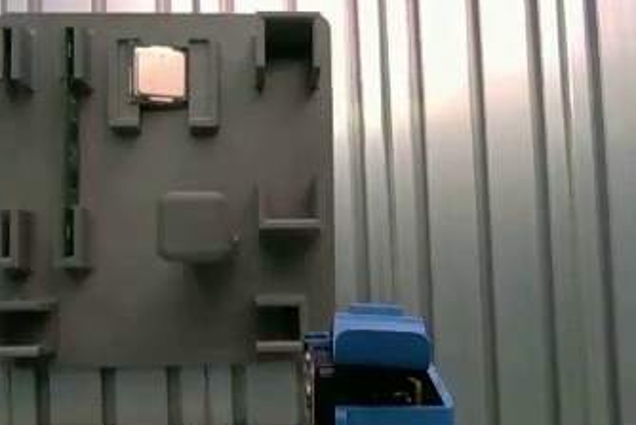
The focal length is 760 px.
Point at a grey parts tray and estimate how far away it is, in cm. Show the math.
Pixel: (164, 141)
Opposite edges: (163, 16), (163, 364)
Size in pixels = 364 - 16 = 348 px
True size: about 21.3 cm
Distance from the camera = focal length * true size / size in pixels = 760 * 21.3 / 348 = 46.5 cm
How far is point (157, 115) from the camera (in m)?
0.457
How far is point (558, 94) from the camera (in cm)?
48.6
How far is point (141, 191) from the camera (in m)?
0.455
